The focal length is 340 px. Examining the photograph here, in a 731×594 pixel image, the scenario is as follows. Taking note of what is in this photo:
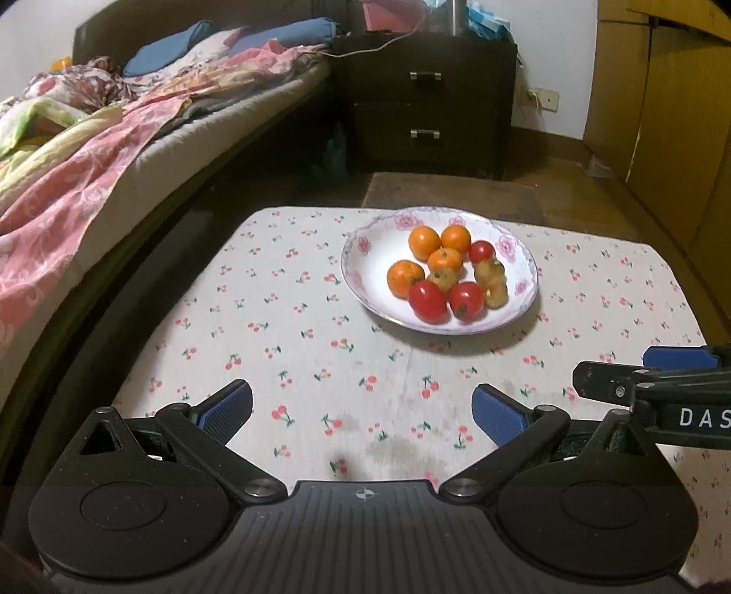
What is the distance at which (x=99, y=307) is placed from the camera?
0.808 feet

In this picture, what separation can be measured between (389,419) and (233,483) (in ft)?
0.599

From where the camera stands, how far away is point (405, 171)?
3.574ft

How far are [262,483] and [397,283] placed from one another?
24.4 centimetres

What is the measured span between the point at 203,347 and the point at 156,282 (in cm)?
10.8

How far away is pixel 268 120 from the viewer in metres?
0.558

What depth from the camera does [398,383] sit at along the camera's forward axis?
25.3 centimetres

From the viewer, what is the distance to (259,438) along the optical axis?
0.735ft

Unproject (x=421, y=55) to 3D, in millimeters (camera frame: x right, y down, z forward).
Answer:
(165, -739, 790)

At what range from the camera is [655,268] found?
0.321 m

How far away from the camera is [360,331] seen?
290 millimetres

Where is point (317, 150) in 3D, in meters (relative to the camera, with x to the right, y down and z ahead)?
(-0.126, -0.419, 0.838)

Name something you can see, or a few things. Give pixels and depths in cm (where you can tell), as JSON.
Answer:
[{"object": "dark two-drawer nightstand", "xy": [425, 101], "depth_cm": 89.7}, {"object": "wooden cabinet", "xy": [676, 114]}, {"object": "cherry-print tablecloth", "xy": [283, 347], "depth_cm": 27.9}]

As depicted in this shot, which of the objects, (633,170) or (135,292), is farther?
(633,170)

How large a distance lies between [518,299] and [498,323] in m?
0.049

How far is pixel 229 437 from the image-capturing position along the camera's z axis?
115mm

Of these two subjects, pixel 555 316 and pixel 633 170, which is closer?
pixel 555 316
